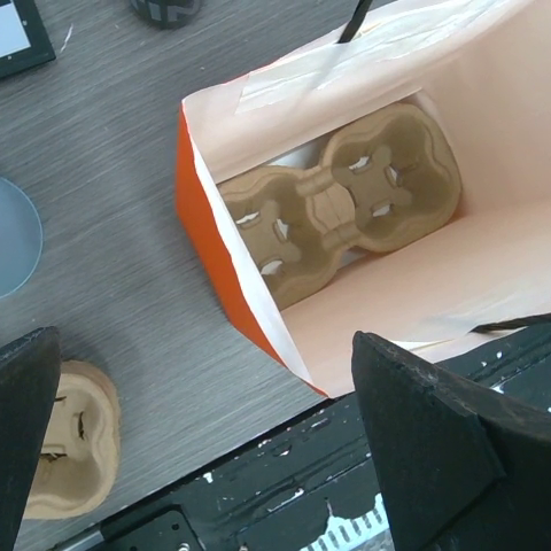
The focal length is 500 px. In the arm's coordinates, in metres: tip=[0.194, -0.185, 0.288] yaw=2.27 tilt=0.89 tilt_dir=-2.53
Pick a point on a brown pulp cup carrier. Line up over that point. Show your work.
Brown pulp cup carrier: at (373, 200)
Going straight down, the gripper lands at: (174, 303)
Error right in the picture ≈ 0.173 m
Error up in the picture ≈ 0.089 m
Picture right, in the arm's axes = (cos(yaw), sin(yaw)) = (cos(2.27), sin(2.27)) = (-0.644, 0.765)
Picture up, in the arm's axes = (-sin(yaw), cos(yaw)) = (-0.765, -0.644)
Move = error right × picture right + error up × picture up = 0.173 × (-0.644, 0.765) + 0.089 × (-0.765, -0.644) = (-0.179, 0.075) m
Target = tip + move = (0.194, -0.185) + (-0.179, 0.075) = (0.015, -0.110) m
Length of the move = √((-0.179)² + 0.075²) = 0.194 m
Lined up already (within 0.02 m)? 0.194 ≥ 0.02, so no
